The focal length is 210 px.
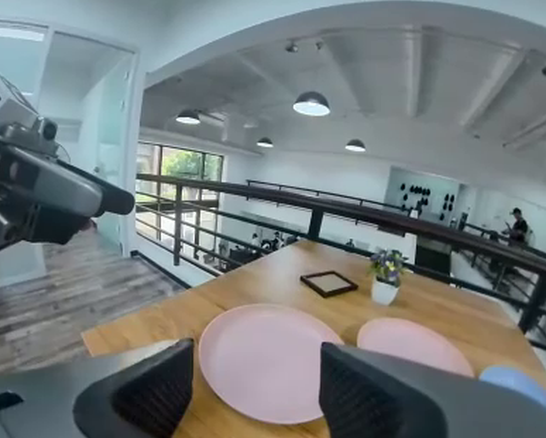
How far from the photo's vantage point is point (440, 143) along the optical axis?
4.791 metres

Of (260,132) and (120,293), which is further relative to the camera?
(260,132)

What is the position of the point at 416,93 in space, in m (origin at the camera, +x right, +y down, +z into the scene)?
(3.135, -2.758, 3.919)

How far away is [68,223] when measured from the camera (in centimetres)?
14.2

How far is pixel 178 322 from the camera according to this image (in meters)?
0.366

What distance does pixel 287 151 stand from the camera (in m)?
6.701

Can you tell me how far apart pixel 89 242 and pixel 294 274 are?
313.9 cm

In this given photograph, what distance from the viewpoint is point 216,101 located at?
5327mm

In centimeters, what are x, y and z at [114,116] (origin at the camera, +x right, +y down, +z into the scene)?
(-182.9, -126.3, 204.3)

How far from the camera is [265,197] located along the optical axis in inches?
53.99

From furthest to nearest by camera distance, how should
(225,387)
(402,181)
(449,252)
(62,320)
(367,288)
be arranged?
(402,181) > (449,252) > (62,320) > (367,288) > (225,387)

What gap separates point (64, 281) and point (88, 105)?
3.077 meters

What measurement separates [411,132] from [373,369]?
6.695 m

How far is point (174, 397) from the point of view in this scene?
0.211ft

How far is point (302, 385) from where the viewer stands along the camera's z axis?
0.861ft

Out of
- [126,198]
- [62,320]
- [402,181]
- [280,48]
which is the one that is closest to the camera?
[126,198]

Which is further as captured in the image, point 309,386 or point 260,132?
point 260,132

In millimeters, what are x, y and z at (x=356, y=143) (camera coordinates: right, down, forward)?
(2150, -1965, 5290)

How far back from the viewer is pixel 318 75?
4.008 metres

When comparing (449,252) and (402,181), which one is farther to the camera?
(402,181)

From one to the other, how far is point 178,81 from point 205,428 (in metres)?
5.823

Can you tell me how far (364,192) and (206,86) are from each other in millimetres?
5084

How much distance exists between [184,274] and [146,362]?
7.163 ft
